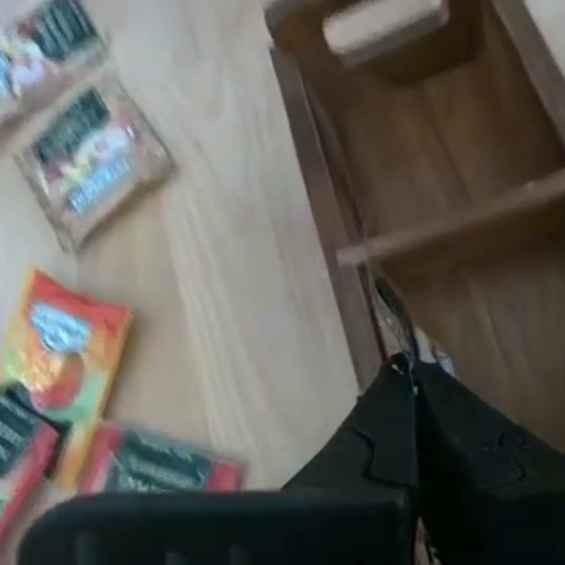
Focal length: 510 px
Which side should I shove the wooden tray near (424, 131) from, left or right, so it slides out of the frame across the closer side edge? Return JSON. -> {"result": "left"}
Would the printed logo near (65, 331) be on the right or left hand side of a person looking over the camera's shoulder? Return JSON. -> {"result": "left"}
